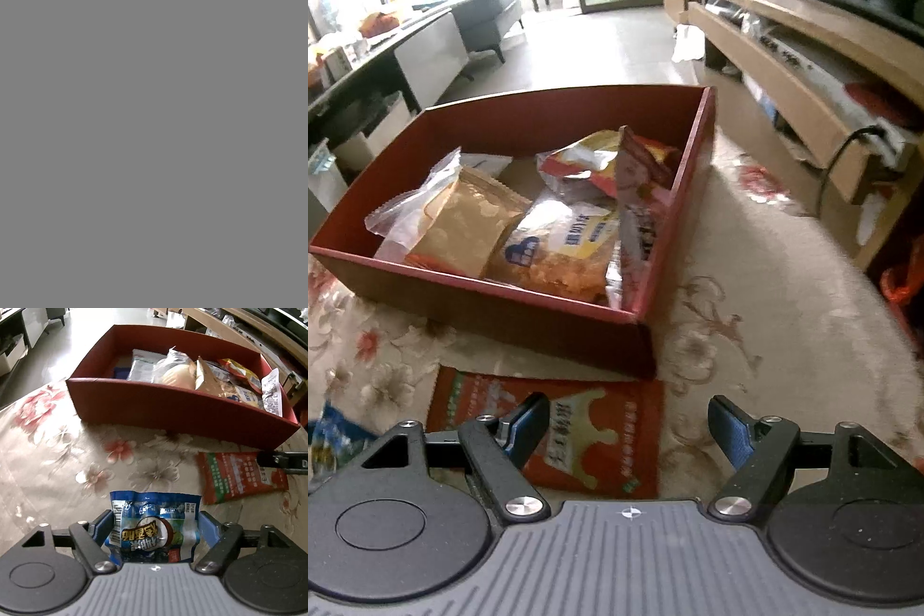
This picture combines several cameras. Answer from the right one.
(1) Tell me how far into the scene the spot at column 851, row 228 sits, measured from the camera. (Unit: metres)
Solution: 0.377 metres
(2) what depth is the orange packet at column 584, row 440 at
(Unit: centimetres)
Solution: 15.9 centimetres
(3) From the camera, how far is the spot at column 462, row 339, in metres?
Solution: 0.207 metres
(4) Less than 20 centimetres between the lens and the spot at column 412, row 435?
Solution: Yes
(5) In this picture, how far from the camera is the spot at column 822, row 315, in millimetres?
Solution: 177 millimetres
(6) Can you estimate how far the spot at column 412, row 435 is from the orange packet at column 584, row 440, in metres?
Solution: 0.096 metres
